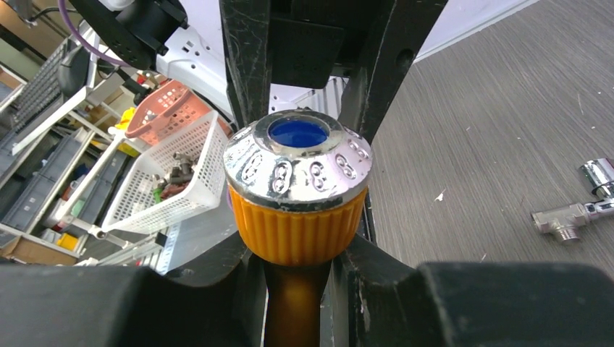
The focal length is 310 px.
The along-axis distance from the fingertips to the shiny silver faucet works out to 3.4 in.
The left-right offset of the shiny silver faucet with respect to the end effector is 10.4 in to the right.
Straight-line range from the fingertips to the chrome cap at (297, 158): 3.1 in.
